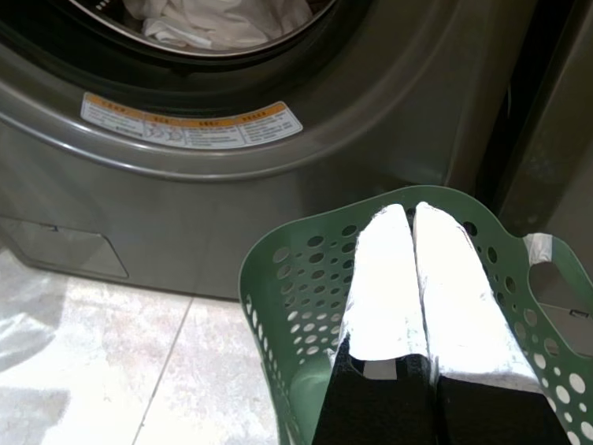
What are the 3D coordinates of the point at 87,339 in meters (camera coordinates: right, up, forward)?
(-0.310, -0.176, 0.808)

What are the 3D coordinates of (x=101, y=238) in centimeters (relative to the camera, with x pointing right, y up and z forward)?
(-26.4, -2.2, 74.4)

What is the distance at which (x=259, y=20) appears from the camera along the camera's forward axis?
62.0 cm

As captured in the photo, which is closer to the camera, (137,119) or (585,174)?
(585,174)

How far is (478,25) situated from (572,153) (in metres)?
0.154

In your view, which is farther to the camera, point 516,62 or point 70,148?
point 70,148

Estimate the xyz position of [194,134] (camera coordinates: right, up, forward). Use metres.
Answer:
(-0.108, 0.096, 0.583)

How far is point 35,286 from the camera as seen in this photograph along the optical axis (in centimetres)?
87.2

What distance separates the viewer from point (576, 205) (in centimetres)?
47.8

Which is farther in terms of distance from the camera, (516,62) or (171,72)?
(171,72)

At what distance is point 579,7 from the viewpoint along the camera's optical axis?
0.371 meters

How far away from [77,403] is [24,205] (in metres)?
0.279

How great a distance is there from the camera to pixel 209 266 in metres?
0.753

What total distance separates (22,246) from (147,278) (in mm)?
189

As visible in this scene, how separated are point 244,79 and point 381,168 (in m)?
0.175

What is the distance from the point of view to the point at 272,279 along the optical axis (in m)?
0.544

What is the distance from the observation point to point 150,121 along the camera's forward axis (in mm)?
587

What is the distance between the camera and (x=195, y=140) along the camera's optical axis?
58.6 cm

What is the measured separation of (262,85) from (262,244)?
6.61 inches

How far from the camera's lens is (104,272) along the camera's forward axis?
827mm

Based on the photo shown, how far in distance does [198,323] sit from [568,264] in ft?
1.869
